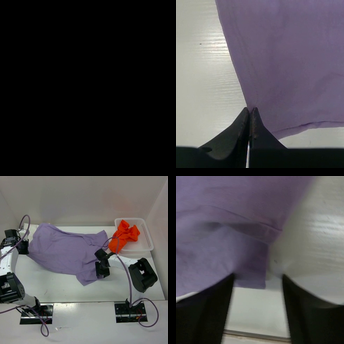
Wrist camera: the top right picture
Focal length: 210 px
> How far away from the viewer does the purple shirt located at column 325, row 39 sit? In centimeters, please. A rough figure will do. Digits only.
27
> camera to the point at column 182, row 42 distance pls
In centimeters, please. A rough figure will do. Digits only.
29
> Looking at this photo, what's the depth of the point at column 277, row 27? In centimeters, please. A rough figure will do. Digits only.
27
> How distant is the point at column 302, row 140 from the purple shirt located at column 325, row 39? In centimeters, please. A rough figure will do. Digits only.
15
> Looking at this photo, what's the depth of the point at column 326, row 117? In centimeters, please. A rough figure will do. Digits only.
30
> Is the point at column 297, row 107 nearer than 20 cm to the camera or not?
no
